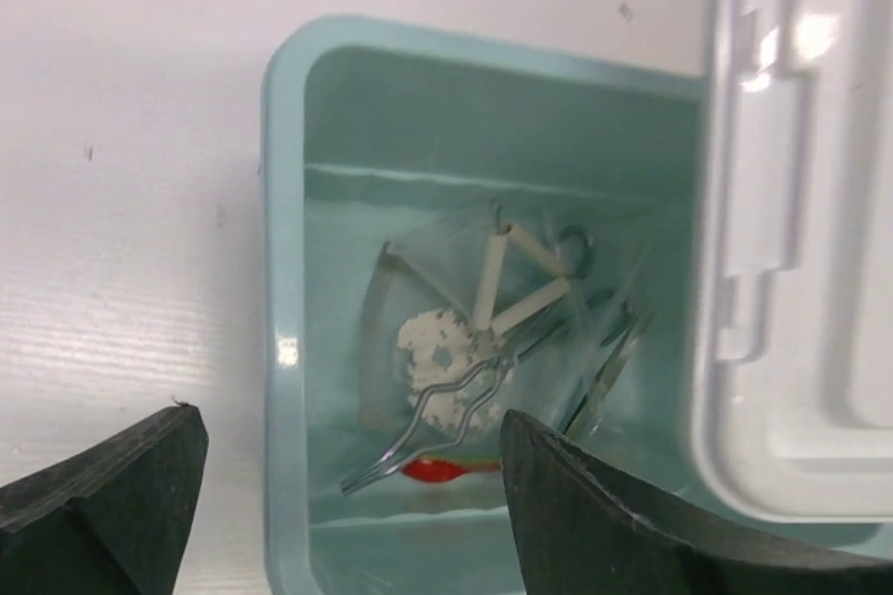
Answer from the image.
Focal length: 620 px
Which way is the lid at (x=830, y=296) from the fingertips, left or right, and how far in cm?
13.7 right
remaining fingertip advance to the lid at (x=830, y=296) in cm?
4.3
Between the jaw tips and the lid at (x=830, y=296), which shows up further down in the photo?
the jaw tips
